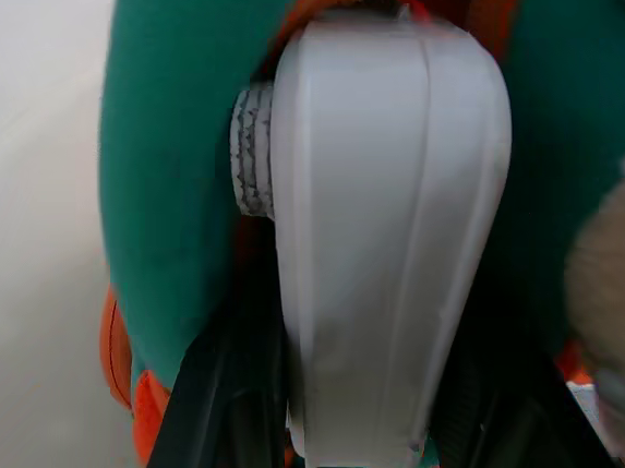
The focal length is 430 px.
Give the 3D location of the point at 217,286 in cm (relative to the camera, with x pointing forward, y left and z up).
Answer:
(7.3, 1.6, -0.9)

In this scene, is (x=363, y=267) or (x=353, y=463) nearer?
(x=363, y=267)

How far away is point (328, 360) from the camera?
0.213 ft

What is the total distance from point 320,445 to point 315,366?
22 millimetres

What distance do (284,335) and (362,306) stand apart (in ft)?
0.047

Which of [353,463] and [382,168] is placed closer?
[382,168]

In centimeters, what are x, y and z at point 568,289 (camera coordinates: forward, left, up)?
(6.3, -3.8, -0.8)

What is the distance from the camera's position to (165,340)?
0.069 metres

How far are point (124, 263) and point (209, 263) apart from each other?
0.044ft

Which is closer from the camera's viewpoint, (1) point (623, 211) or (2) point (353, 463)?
(1) point (623, 211)

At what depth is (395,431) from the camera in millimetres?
74

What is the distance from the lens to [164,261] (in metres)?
0.069

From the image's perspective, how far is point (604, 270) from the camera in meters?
0.056

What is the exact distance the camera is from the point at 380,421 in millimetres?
73

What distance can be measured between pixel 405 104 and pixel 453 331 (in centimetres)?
3.2

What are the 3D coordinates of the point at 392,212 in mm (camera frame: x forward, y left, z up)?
(55, -10, 3)

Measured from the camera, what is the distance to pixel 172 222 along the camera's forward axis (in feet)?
0.216

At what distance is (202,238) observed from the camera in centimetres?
6.8

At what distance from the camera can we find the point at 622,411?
6.0 cm
